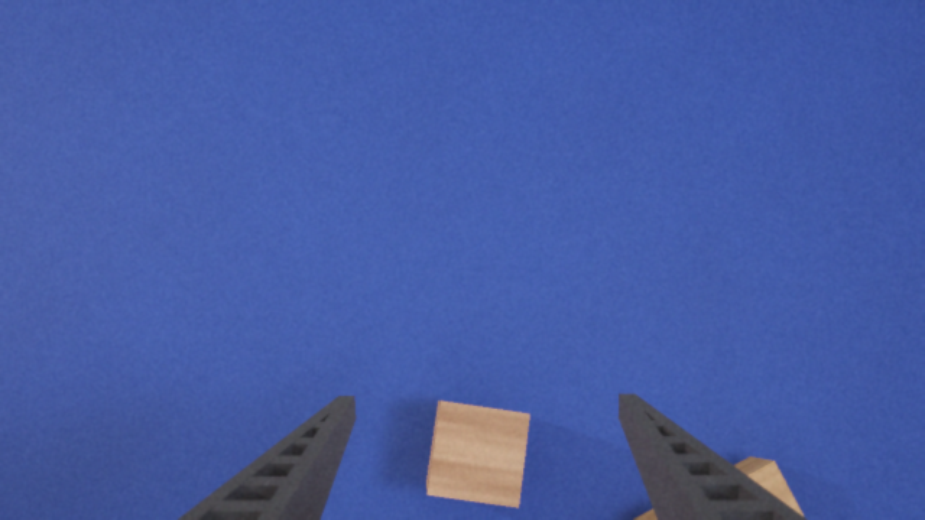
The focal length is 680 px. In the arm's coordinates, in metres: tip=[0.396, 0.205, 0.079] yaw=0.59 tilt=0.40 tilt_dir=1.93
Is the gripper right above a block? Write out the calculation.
Block: pixel (477, 454)
Where the gripper would land: (457, 402)
Gap right in the image ≈ 0.005 m
Gap up in the image ≈ -0.018 m
Image right, in the arm's axes = (cos(yaw), sin(yaw)) = (cos(0.59), sin(0.59)) = (0.831, 0.556)
Image up, in the arm's axes = (-sin(yaw), cos(yaw)) = (-0.556, 0.831)
Move = gap right * image right + gap up * image up = 0.005 * (0.831, 0.556) + (-0.018) * (-0.556, 0.831) = (0.014, -0.012) m
New position = tip + move = (0.396, 0.205) + (0.014, -0.012) = (0.410, 0.193) m
Length of the move = sqrt(0.014^2 + (-0.012)^2) = 0.018 m
Lined up (within 0.02 m)? 0.018 < 0.02, so yes
